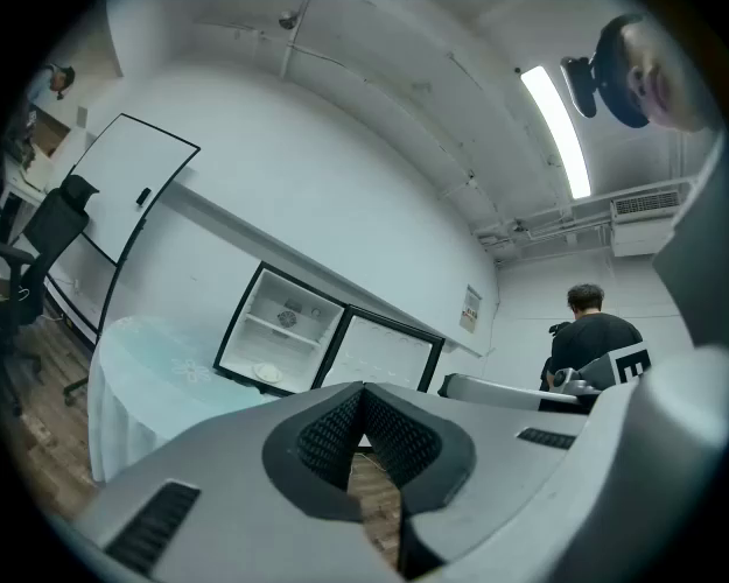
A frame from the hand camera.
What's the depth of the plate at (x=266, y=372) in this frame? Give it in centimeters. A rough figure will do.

65 cm

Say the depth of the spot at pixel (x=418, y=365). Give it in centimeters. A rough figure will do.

63 cm

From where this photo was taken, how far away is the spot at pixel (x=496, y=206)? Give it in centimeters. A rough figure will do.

179 cm

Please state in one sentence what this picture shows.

The picture shows a fisheye view past the jaws of a gripper into a white-walled room with furniture and several people.

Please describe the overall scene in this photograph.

The photograph presents a tilted, wide-angle view of an indoor room with white walls, exposed ceiling pipes and a wood-look floor. A small open refrigerator stands near a table draped with a pale blue-green cloth, and a black office chair and a whiteboard are on the left. A person in a dark shirt is seen from behind on the right, while the grey and black jaws of a gripper fill the foreground.

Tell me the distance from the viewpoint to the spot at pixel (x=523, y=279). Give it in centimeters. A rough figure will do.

224 cm

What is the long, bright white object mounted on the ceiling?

A ceiling light

